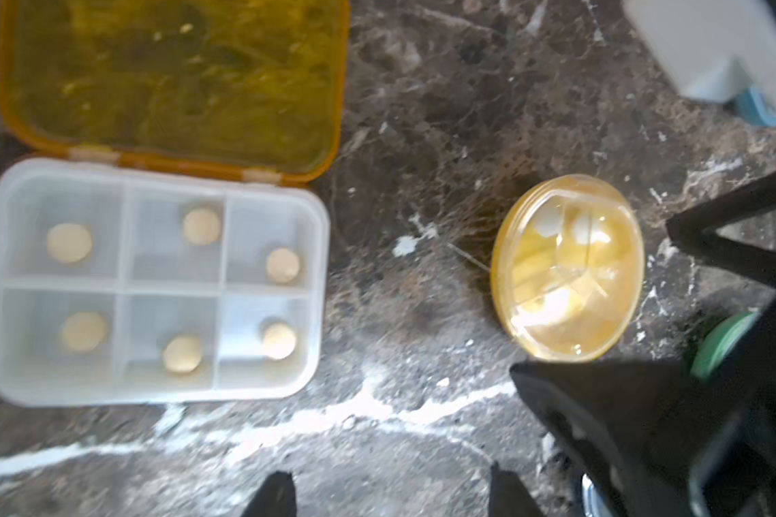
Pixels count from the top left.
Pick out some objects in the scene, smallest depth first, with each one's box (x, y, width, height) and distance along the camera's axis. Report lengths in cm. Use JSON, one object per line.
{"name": "round white pill", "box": [46, 223, 47, 41], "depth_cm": 13.8}
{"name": "round white pill", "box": [60, 312, 48, 42], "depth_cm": 14.1}
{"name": "round white pill", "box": [162, 334, 40, 40], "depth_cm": 15.1}
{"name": "round white pill", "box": [183, 207, 38, 38], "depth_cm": 15.2}
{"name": "round white pill", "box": [266, 247, 34, 37], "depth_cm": 16.1}
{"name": "round white pill", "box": [262, 322, 35, 38], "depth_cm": 16.2}
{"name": "round white pill", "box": [527, 199, 36, 39], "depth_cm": 19.7}
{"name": "clear plastic container", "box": [491, 175, 154, 187], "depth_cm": 20.4}

